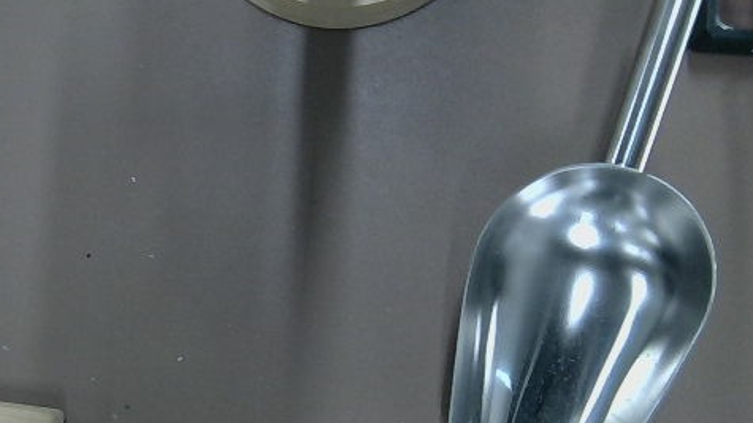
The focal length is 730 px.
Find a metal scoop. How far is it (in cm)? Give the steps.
Pixel: (588, 293)
Edge pixels: (532, 182), (714, 285)
Apparent size = √((714 - 532)² + (285 - 182)²) = 209 px
Real size ≈ 8.4 cm
Depth = focal length × real size / apparent size = 730 × 8.4 / 209 = 29.3 cm
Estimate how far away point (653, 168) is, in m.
0.346
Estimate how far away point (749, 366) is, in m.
0.335
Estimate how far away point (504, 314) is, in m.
0.318
